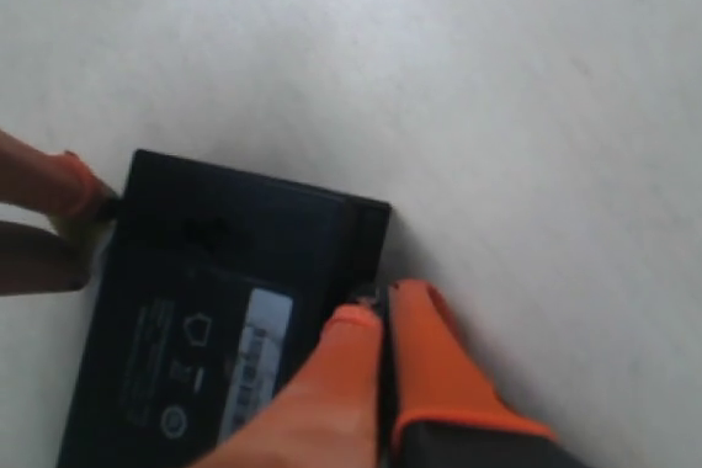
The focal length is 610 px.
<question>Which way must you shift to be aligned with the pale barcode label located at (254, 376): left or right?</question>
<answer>left</answer>
